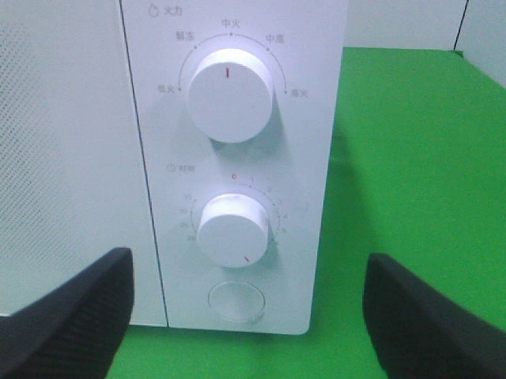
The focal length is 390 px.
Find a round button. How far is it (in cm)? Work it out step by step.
Pixel: (238, 302)
Edges: (209, 301), (265, 301)
Size in the image = 265 − 209 = 56 px
Real size ≈ 3.5 cm
Depth = focal length × real size / size in the image = 390 × 3.5 / 56 = 24.4 cm
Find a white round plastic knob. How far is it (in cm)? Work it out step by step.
Pixel: (231, 90)
Edges: (230, 49), (230, 142)
Size in the image = 142 − 49 = 93 px
Real size ≈ 3.8 cm
Depth = focal length × real size / size in the image = 390 × 3.8 / 93 = 15.9 cm
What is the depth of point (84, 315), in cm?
8.0
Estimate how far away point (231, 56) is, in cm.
15.9
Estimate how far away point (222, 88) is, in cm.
16.0
